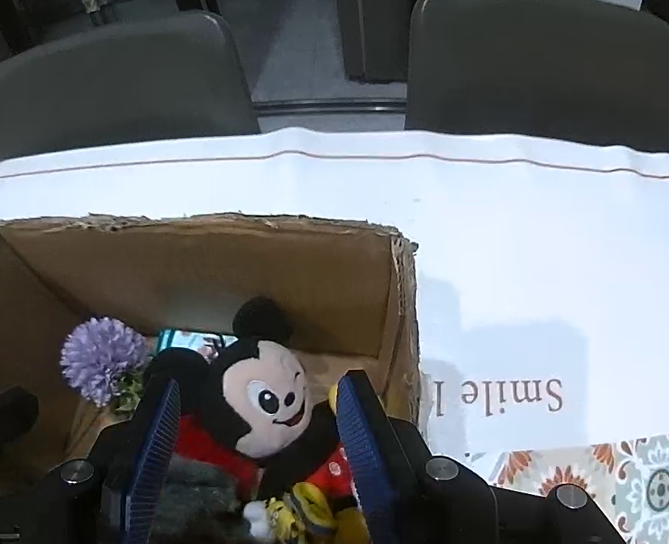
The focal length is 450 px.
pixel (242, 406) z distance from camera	21 centimeters.
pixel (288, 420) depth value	22 centimeters.
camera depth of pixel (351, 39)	148 centimeters.
